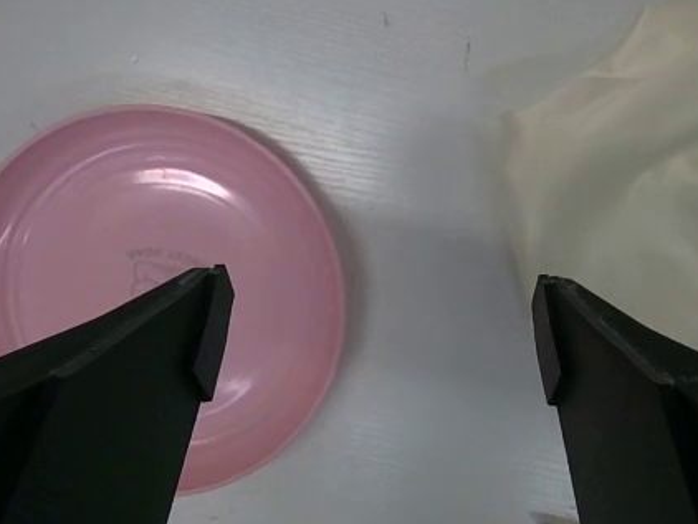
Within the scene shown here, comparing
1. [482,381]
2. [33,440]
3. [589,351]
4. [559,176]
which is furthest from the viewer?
[482,381]

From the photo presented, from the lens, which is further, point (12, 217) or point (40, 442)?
point (12, 217)

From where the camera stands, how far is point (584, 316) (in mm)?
115

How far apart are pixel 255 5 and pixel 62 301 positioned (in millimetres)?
187

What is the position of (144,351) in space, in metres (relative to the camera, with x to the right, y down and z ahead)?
(-0.035, 0.015, 0.115)

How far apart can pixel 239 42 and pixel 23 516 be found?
293 millimetres

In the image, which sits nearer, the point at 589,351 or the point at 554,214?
the point at 589,351

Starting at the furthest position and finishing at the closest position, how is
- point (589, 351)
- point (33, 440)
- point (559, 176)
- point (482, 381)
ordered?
point (482, 381), point (559, 176), point (589, 351), point (33, 440)

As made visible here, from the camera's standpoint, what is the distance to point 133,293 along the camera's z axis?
1.172 feet

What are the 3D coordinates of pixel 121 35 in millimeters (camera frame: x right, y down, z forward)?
(-119, -119, 342)

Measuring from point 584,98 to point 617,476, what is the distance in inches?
10.42

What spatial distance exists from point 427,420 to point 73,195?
22.2 centimetres

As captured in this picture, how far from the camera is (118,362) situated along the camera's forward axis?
105mm

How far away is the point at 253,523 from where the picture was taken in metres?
0.372

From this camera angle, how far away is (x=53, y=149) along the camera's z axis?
1.100 ft

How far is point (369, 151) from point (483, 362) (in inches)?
5.04

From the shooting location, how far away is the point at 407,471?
360 millimetres

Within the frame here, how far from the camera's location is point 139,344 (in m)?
0.113

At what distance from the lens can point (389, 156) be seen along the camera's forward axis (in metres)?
0.337

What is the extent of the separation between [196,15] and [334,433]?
0.767 feet

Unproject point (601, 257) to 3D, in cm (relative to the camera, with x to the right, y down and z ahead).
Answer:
(13.2, -0.2, 33.1)

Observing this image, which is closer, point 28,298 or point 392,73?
point 392,73

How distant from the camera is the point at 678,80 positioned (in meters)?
0.315
